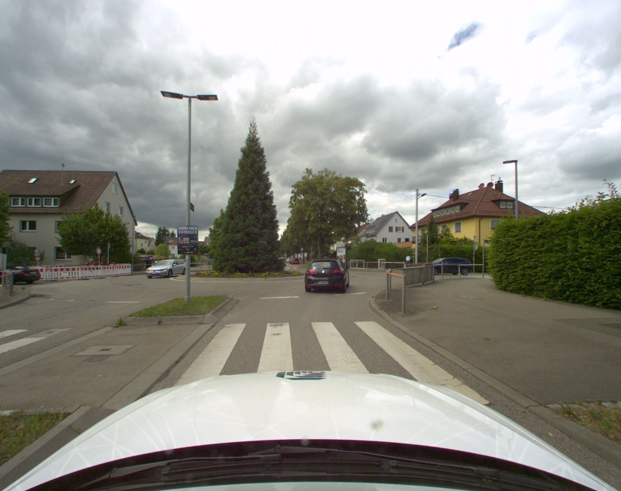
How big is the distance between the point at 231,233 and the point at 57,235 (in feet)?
80.1

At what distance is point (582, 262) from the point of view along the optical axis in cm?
813

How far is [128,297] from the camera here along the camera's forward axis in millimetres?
12046

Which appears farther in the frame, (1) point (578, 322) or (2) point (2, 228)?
(2) point (2, 228)

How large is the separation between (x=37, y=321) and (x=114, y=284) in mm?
11448

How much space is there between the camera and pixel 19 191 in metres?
33.3

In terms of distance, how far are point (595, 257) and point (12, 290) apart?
21.4 metres

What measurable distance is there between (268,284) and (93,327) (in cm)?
1038

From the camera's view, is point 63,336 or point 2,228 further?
point 2,228

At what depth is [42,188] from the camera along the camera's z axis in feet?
113

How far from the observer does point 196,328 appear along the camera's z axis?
630 cm

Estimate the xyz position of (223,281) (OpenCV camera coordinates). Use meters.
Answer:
(-5.57, 2.25, 18.75)

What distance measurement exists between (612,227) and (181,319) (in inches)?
409

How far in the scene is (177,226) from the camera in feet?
28.1

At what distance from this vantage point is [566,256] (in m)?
8.60

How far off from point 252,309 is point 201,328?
94.0 inches

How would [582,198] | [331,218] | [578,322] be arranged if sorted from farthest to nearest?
[331,218] → [582,198] → [578,322]

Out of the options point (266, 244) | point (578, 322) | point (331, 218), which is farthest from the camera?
point (331, 218)

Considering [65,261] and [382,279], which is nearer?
[382,279]

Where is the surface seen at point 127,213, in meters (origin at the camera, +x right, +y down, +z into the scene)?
(-25.99, -4.49, 41.35)

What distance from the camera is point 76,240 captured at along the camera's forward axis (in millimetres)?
28496

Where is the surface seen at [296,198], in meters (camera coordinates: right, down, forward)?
(-2.44, -7.37, 48.82)

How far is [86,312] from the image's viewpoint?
859 cm
